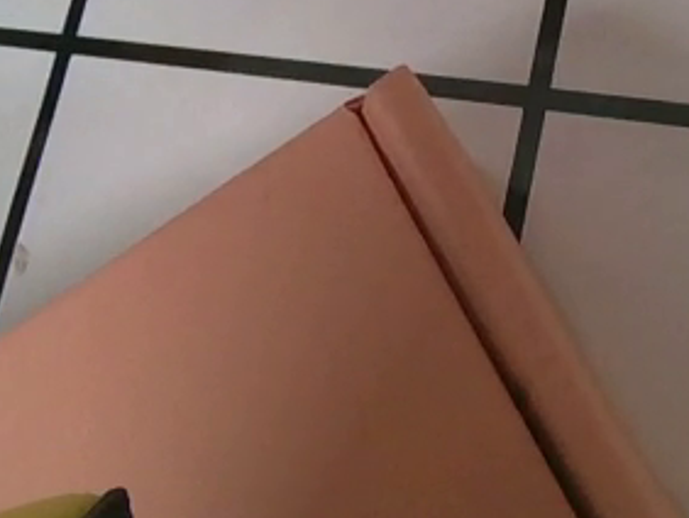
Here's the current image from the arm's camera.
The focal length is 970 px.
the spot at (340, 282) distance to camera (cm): 12.5
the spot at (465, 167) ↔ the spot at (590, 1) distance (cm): 5.5
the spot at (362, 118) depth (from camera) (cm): 12.8
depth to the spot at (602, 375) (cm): 14.9
